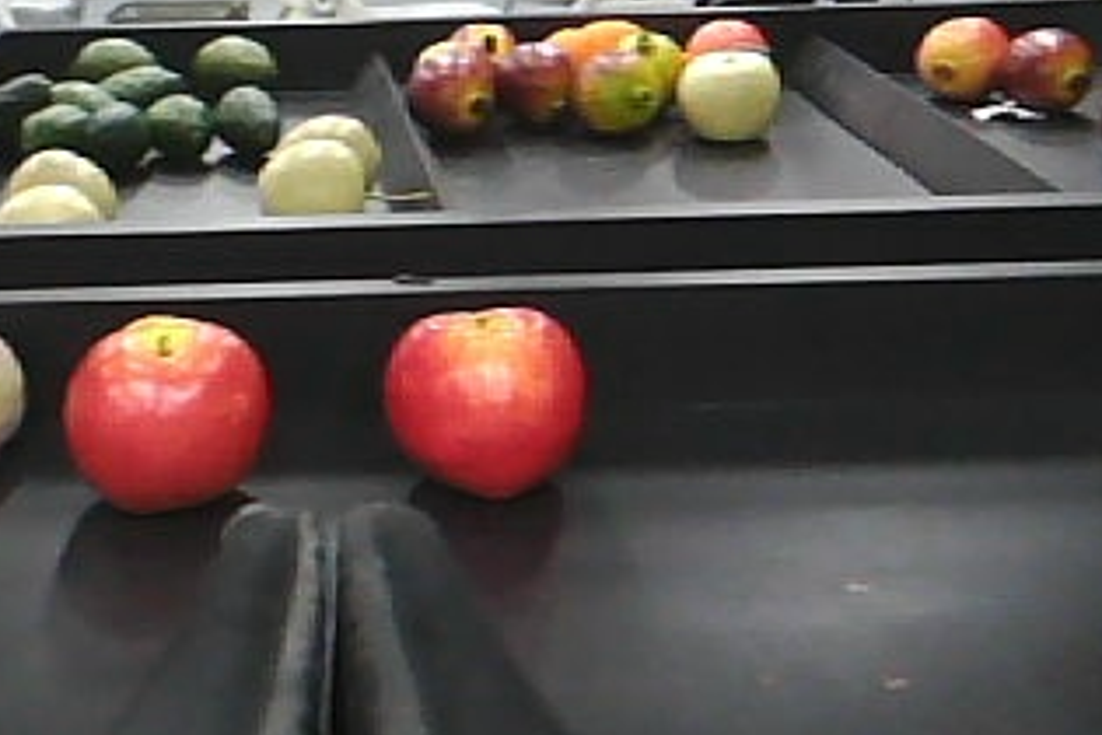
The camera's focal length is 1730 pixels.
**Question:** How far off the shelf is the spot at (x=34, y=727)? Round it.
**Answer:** 0.00 m

